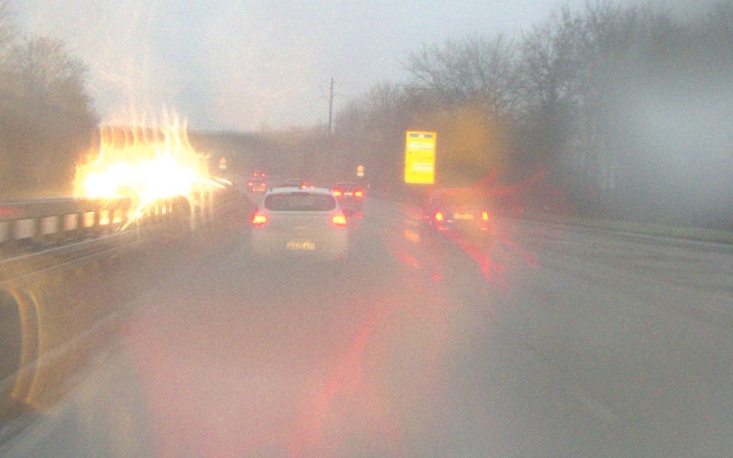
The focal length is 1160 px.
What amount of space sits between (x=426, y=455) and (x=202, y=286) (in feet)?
39.1

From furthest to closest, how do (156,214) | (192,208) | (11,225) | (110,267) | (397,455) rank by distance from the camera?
(192,208), (156,214), (110,267), (11,225), (397,455)

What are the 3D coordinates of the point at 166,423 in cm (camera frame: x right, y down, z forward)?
(-131, 121, 761)

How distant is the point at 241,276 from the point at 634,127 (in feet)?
155

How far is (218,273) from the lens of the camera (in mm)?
18304

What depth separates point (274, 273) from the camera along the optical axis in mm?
18515

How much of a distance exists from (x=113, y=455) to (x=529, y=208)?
75.0ft

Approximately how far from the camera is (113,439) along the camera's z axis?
23.2 feet

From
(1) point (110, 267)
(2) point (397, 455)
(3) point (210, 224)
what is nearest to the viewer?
(2) point (397, 455)

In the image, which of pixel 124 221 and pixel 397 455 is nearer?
pixel 397 455

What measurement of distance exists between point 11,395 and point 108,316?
4.90 meters

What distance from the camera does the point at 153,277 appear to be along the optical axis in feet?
58.2

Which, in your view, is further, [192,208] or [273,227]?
[192,208]

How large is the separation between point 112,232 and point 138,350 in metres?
8.98

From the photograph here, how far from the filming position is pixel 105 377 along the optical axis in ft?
30.5

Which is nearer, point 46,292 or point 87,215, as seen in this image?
point 46,292

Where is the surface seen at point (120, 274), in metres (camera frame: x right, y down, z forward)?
(-3.99, 0.70, 18.73)

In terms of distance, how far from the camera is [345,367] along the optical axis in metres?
18.5

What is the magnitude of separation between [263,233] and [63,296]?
15.7ft

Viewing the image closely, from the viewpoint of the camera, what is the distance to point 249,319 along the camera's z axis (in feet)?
60.8

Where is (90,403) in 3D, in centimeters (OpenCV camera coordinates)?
(-195, 117, 820)

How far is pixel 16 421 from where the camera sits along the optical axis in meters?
7.65

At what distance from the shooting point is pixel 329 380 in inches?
725
